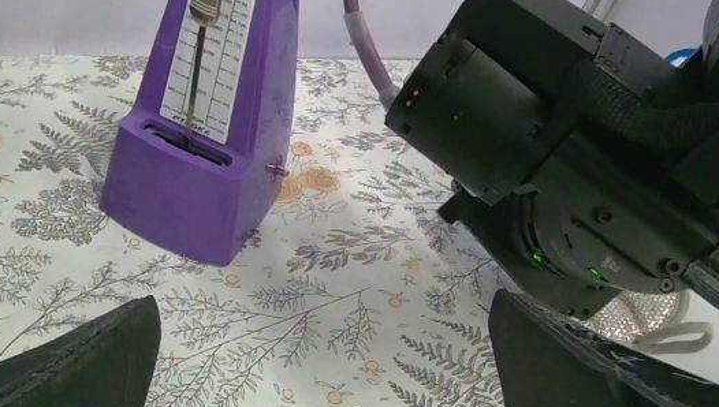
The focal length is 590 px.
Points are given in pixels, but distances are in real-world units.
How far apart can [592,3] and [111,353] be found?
835mm

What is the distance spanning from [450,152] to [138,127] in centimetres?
20.2

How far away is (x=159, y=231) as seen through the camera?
353mm

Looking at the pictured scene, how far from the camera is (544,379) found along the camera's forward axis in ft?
0.369

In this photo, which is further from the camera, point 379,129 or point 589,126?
point 379,129

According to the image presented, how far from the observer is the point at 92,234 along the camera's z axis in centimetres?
34.9

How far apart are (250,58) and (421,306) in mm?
194

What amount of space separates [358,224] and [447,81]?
0.791 feet

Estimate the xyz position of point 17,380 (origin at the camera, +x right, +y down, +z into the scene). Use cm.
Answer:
(-5.2, 2.7, 8.5)

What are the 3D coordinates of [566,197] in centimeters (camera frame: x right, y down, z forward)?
(7.0, -0.2, 20.3)

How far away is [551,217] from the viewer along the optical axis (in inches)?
8.67

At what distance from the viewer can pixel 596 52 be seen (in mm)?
193

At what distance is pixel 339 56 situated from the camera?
661 millimetres

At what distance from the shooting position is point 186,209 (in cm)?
34.2

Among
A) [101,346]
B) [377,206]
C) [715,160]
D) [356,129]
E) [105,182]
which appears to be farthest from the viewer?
[356,129]

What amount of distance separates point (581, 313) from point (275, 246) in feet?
0.631

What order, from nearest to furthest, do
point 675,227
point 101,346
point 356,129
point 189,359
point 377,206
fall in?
point 101,346, point 675,227, point 189,359, point 377,206, point 356,129

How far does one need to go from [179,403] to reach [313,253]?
0.466 feet

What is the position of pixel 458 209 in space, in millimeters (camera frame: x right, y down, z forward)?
(50, 4, 303)

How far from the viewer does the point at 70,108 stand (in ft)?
1.407

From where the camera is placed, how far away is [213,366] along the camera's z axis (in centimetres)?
30.9

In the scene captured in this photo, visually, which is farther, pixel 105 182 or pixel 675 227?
pixel 105 182

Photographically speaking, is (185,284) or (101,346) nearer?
(101,346)
